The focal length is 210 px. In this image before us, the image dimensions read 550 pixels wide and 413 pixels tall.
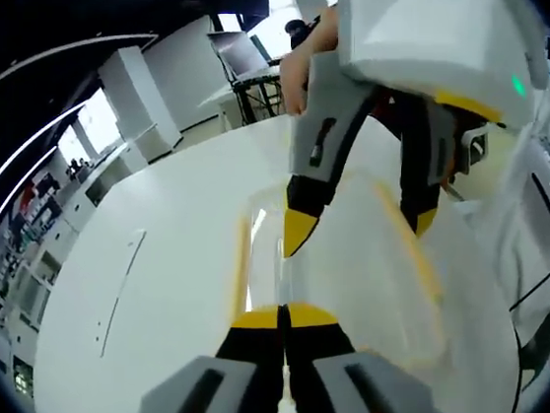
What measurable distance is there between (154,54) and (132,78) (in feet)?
3.560

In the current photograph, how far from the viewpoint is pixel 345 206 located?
26.3 centimetres

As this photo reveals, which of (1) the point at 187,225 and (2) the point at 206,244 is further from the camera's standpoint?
(1) the point at 187,225

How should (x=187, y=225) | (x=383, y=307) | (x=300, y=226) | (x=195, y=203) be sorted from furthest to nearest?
(x=195, y=203)
(x=187, y=225)
(x=383, y=307)
(x=300, y=226)

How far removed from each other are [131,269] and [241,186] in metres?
0.267

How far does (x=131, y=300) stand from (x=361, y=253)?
1.128 feet

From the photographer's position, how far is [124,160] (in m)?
2.049

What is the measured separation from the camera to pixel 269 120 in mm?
621

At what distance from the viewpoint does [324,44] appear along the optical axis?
0.268 feet

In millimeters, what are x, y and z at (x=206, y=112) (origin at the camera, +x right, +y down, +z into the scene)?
(-1475, -2004, 3980)

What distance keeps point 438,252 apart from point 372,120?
366 millimetres

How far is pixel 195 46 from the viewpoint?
302.1 cm

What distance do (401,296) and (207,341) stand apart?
203mm

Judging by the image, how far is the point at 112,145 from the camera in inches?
140.68

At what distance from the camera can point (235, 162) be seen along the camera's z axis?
46.9 centimetres

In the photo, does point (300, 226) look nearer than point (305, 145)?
No

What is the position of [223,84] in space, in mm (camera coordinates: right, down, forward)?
(-1061, -2476, 3614)

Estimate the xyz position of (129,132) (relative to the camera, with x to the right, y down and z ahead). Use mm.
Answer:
(-2817, -1428, 3119)

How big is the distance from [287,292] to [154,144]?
155.01 inches

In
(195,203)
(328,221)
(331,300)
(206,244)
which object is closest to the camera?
(331,300)

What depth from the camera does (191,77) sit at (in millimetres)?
3427

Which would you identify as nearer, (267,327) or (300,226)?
(267,327)

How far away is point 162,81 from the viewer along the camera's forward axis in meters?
3.356
